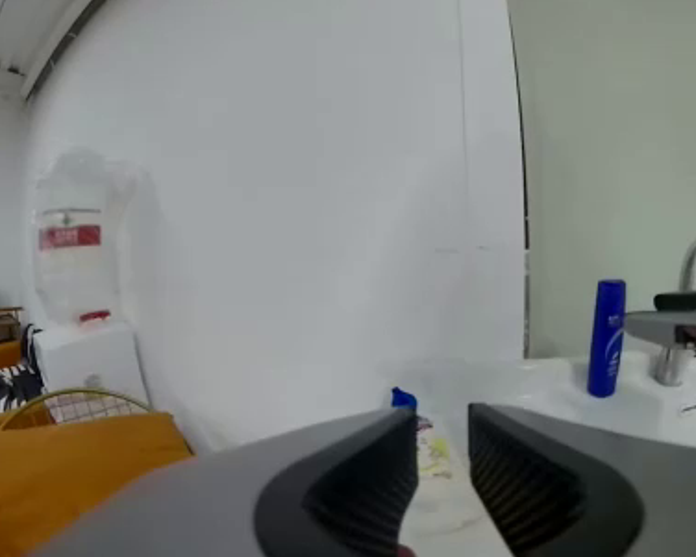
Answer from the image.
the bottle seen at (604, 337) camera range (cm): 27
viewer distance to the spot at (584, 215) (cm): 43
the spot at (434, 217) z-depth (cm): 43
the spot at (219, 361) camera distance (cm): 66
